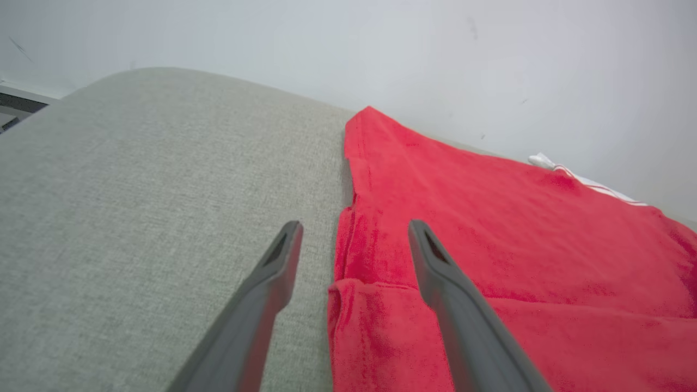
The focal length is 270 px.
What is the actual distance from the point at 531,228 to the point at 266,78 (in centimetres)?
52.6

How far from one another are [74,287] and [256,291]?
0.371ft

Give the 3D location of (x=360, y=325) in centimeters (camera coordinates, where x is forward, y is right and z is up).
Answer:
(12.2, 0.5, -5.3)

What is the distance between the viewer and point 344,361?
113 mm

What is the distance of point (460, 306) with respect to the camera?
0.068 metres

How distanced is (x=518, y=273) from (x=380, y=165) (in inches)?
4.71

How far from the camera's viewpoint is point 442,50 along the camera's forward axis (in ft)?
1.518

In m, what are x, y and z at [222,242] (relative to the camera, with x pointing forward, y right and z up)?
(0.147, -0.070, -0.018)

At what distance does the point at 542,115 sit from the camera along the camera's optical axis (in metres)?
0.525

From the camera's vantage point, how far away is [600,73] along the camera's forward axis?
0.456m

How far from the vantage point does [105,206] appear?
149 mm

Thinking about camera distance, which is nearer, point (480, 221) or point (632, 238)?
point (480, 221)

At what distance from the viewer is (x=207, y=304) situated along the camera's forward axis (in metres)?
0.124

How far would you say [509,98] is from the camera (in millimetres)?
509

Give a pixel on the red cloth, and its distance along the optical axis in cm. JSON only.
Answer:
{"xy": [381, 261], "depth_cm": 14.8}

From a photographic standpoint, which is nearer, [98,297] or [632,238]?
[98,297]

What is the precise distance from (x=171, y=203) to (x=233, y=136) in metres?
0.079

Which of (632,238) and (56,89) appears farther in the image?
(56,89)
